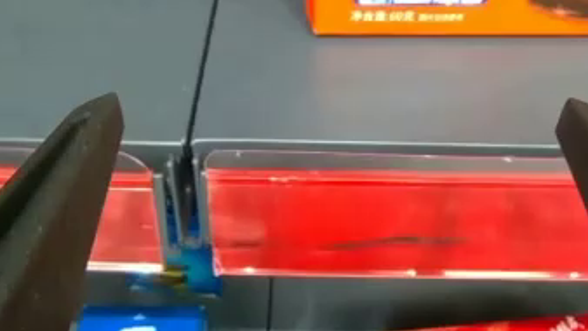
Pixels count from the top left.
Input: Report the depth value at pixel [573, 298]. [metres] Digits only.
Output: 0.574
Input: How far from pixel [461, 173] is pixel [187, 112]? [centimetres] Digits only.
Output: 10.2
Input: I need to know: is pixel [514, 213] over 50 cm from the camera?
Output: no
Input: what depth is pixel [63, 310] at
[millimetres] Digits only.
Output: 92
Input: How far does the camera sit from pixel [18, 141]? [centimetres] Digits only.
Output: 20.5
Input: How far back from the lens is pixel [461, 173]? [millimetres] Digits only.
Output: 198
